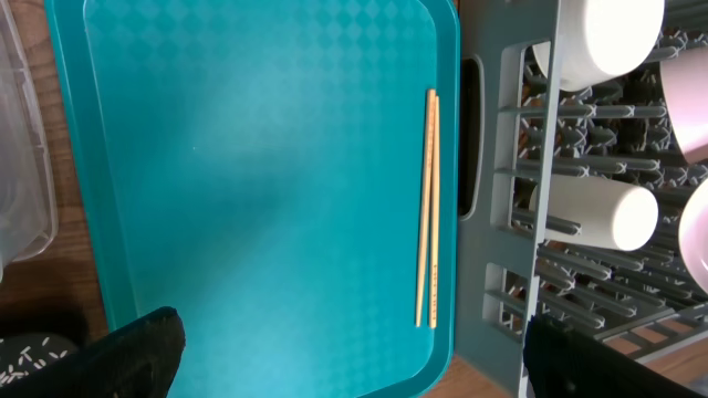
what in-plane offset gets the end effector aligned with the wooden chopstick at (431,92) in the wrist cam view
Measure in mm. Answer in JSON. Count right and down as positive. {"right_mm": 72, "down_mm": -16}
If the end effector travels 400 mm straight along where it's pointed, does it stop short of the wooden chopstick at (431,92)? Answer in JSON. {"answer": false}
